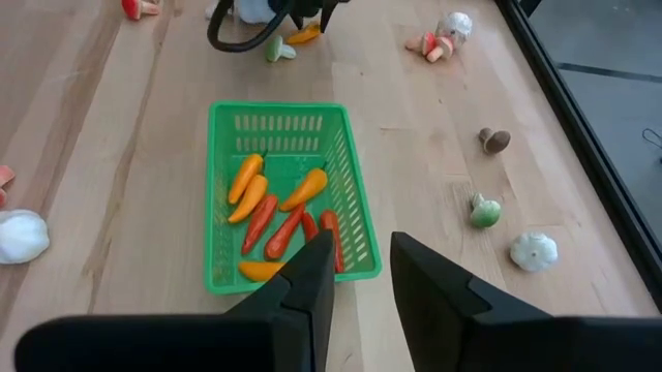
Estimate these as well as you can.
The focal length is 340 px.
Toward the white garlic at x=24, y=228, the green basket at x=302, y=130 must move in the image in this vertical direction: down.
In the image, the sideways direction away from the green basket at x=302, y=130 for the gripper is right.
If the robot picked up the small pale mushroom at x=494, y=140, it would carry it to the white garlic by moving it to the left in the frame.
